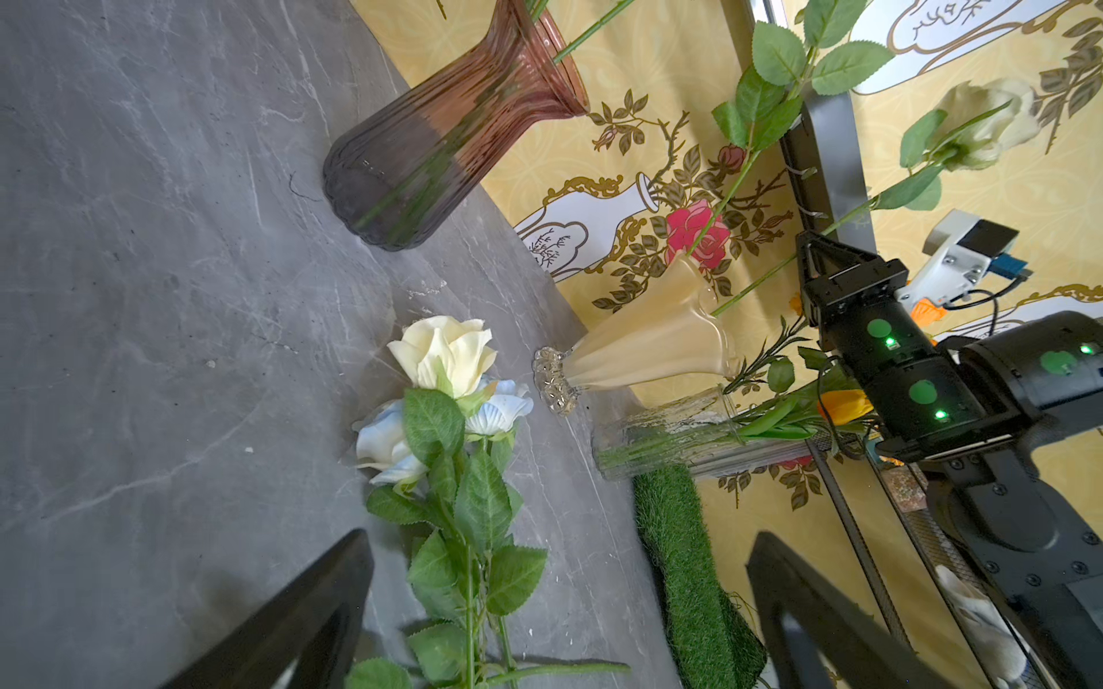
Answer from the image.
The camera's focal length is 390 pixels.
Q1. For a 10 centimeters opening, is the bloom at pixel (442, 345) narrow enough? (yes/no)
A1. Yes

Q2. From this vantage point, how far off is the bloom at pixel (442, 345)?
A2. Estimated at 27.6 centimeters.

